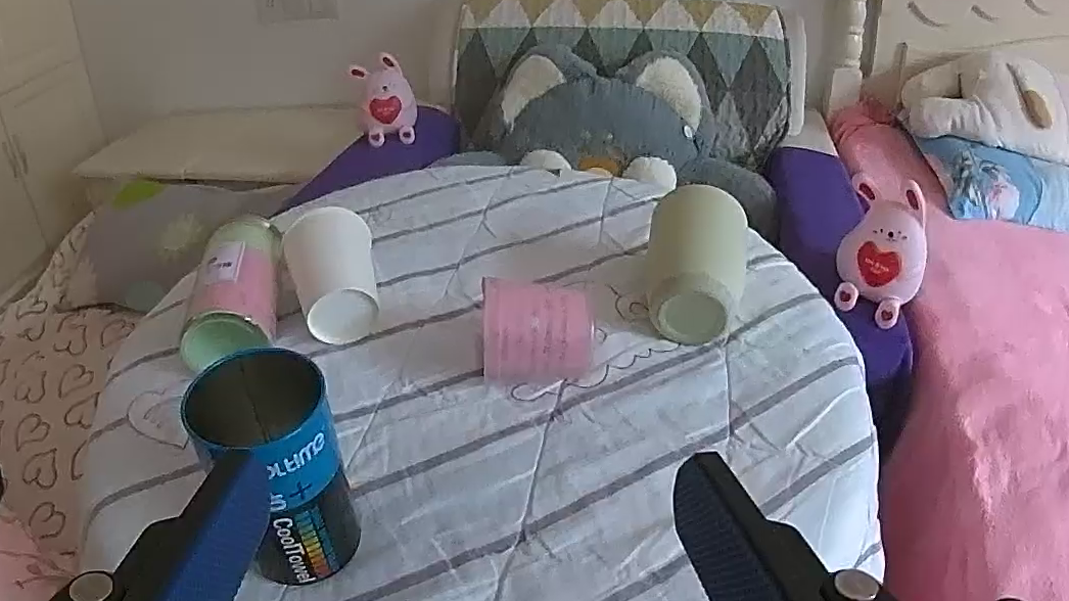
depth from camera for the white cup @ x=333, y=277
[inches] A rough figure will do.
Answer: about 17 in
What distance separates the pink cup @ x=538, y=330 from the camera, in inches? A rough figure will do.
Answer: about 15 in
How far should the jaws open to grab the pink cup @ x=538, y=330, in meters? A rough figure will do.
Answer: about 0.07 m
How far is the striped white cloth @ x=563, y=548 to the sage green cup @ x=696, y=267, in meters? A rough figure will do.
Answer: about 0.20 m
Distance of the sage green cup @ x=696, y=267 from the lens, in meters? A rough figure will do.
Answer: about 0.39 m
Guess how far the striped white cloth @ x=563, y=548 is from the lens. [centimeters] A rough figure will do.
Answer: about 29 cm
